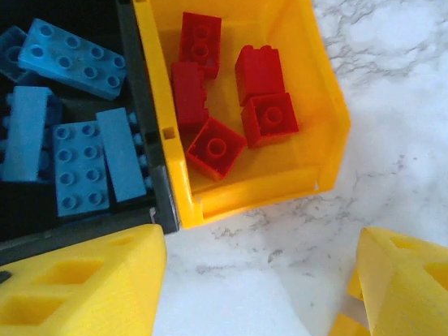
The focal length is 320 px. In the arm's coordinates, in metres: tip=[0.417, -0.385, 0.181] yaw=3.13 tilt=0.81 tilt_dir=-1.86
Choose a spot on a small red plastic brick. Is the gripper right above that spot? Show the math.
Small red plastic brick: pixel (200, 29)
Going straight down, the gripper lands at: (205, 231)
Error right in the image ≈ -0.016 m
Error up in the image ≈ 0.158 m
Image right, in the arm's axes = (cos(yaw), sin(yaw)) = (cos(3.13), sin(3.13)) = (-1.000, 0.012)
Image up, in the arm's axes = (-sin(yaw), cos(yaw)) = (-0.012, -1.000)
Move = error right · image right + error up · image up = -0.016 · (-1.000, 0.012) + 0.158 · (-0.012, -1.000) = (0.014, -0.158) m
Goal = tip + move = (0.417, -0.385) + (0.014, -0.158) = (0.431, -0.543) m
Distance to move = √(0.014² + (-0.158)²) = 0.159 m
Lined up (within 0.02 m)? 0.159 ≥ 0.02, so no
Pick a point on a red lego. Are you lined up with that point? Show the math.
Red lego: pixel (258, 66)
Going straight down, the gripper lands at: (205, 231)
Error right in the image ≈ 0.032 m
Error up in the image ≈ 0.128 m
Image right, in the arm's axes = (cos(yaw), sin(yaw)) = (cos(3.13), sin(3.13)) = (-1.000, 0.012)
Image up, in the arm's axes = (-sin(yaw), cos(yaw)) = (-0.012, -1.000)
Move = error right · image right + error up · image up = 0.032 · (-1.000, 0.012) + 0.128 · (-0.012, -1.000) = (-0.034, -0.128) m
Goal = tip + move = (0.417, -0.385) + (-0.034, -0.128) = (0.383, -0.513) m
Distance to move = √((-0.034)² + (-0.128)²) = 0.132 m
Lined up (within 0.02 m)? 0.132 ≥ 0.02, so no
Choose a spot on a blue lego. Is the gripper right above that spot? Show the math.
Blue lego: pixel (62, 56)
Going straight down, the gripper lands at: (205, 231)
Error right in the image ≈ -0.106 m
Error up in the image ≈ 0.113 m
Image right, in the arm's axes = (cos(yaw), sin(yaw)) = (cos(3.13), sin(3.13)) = (-1.000, 0.012)
Image up, in the arm's axes = (-sin(yaw), cos(yaw)) = (-0.012, -1.000)
Move = error right · image right + error up · image up = -0.106 · (-1.000, 0.012) + 0.113 · (-0.012, -1.000) = (0.105, -0.114) m
Goal = tip + move = (0.417, -0.385) + (0.105, -0.114) = (0.522, -0.499) m
Distance to move = √(0.105² + (-0.114)²) = 0.155 m
Lined up (within 0.02 m)? 0.155 ≥ 0.02, so no
